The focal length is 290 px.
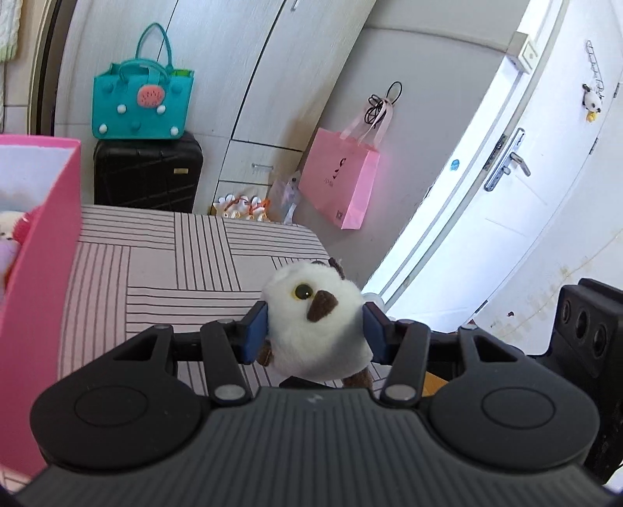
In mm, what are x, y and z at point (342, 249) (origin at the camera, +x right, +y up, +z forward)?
(97, -28, 1011)

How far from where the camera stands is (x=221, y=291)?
11.96 inches

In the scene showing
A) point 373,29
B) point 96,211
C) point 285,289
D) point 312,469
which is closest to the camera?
point 312,469

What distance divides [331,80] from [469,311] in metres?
1.352

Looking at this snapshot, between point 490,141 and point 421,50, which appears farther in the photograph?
point 421,50

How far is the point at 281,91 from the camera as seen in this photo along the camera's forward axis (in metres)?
1.003

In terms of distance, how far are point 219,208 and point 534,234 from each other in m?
1.504

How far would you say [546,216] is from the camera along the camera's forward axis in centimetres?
109.2

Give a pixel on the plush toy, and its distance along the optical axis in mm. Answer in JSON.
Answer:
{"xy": [315, 323], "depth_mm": 145}

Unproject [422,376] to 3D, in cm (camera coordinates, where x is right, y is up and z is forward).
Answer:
(2.8, -3.5, 6.7)

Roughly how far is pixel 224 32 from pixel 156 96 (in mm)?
340

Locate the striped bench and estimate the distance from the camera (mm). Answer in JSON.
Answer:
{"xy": [162, 265], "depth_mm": 293}

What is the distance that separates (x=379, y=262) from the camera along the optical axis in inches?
33.97

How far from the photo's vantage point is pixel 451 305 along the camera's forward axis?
122.0 cm

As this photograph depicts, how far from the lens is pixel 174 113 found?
0.719 meters

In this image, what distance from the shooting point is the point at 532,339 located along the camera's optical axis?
119.3cm

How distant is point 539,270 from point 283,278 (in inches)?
63.14

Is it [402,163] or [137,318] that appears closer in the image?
[137,318]

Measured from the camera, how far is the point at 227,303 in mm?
294

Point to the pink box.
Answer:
[42,250]
